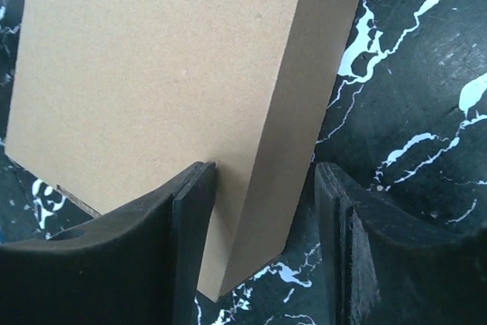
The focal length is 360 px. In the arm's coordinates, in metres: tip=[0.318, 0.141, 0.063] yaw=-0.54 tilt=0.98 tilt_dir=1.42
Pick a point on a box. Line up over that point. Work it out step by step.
Box: at (186, 31)
Going straight down, the gripper lands at: (263, 169)
Offset right in the picture: about -0.031 m
Offset up in the picture: about 0.060 m
Picture right, in the arm's axes = (cos(yaw), sin(yaw)) = (cos(-0.54), sin(-0.54)) = (0.858, -0.514)
Picture up, in the arm's axes = (-sin(yaw), cos(yaw)) = (0.514, 0.858)
Move = offset right * picture right + offset up * picture up = -0.031 * (0.858, -0.514) + 0.060 * (0.514, 0.858) = (0.004, 0.067) m
New position = tip + move = (0.318, 0.141) + (0.004, 0.067) = (0.322, 0.208) m
Length of the move = sqrt(0.004^2 + 0.067^2) = 0.067 m
Lined up already (within 0.02 m)? 0.067 >= 0.02, so no
